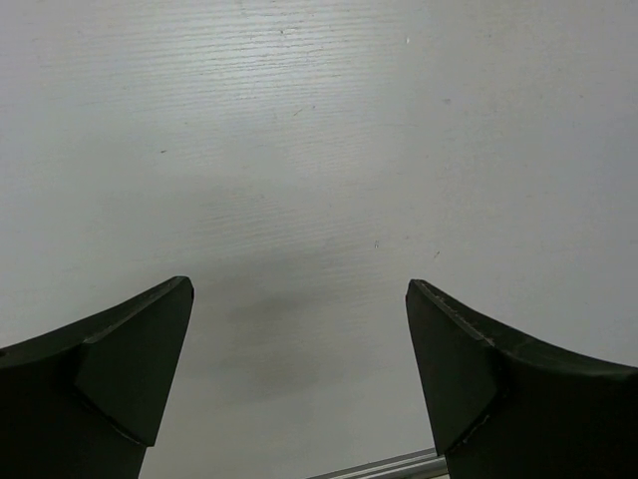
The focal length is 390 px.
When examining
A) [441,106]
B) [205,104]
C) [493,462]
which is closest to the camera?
[493,462]

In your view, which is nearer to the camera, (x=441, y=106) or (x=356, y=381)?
(x=441, y=106)

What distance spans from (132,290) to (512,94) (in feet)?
1.06

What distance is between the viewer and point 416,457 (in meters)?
0.36

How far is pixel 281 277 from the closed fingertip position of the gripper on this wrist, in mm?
151

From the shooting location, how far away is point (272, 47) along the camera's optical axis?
26.4cm

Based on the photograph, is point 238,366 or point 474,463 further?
point 238,366

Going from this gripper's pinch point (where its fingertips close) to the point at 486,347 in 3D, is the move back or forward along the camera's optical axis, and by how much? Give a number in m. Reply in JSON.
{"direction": "back", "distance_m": 0.067}

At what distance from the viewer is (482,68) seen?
0.950 feet

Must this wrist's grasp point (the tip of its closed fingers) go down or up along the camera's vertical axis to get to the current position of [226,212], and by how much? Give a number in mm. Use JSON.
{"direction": "up", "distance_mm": 39}

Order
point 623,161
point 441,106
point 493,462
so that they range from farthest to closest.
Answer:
point 623,161, point 441,106, point 493,462

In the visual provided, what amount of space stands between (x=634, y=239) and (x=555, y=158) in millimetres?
114

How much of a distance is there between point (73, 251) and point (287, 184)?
158 mm

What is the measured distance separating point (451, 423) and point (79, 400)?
0.09 metres

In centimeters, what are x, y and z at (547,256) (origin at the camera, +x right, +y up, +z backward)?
(20.2, -1.2, -33.2)

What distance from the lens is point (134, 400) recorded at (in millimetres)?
104

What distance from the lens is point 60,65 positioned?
247 mm

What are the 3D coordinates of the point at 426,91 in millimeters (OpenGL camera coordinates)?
(84, 112, -287)

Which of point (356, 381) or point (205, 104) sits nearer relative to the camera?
point (205, 104)

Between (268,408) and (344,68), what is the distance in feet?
0.89

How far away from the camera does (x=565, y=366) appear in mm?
67

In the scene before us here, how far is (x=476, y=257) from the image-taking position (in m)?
0.32

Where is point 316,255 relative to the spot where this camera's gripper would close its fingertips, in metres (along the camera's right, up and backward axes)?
(0.009, 0.007, -0.151)

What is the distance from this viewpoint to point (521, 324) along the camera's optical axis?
0.34 metres

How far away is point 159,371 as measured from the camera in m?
0.12

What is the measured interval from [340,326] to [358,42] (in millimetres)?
212

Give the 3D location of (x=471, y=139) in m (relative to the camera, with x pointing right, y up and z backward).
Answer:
(0.123, 0.080, -0.300)
